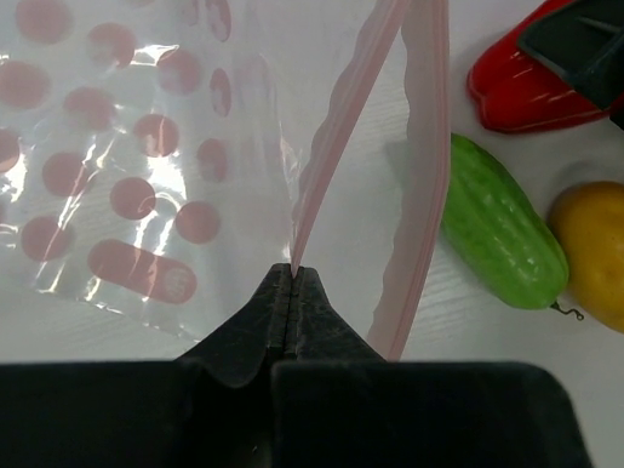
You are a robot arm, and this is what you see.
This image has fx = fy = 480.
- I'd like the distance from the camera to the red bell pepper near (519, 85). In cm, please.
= 23.9
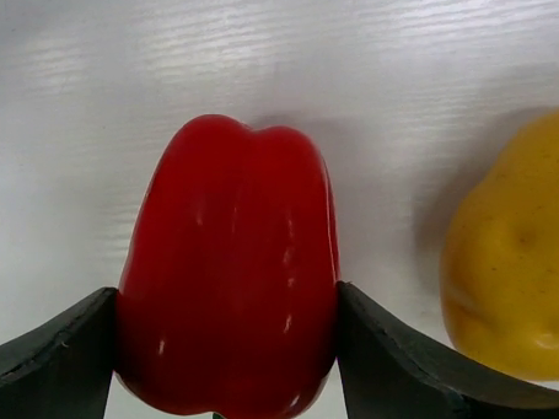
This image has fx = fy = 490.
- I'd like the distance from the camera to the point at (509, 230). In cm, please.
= 14.4
